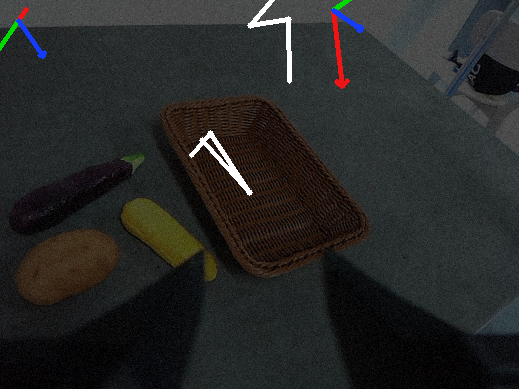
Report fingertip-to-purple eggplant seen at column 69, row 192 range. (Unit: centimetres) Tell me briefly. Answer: 38 cm, roughly.
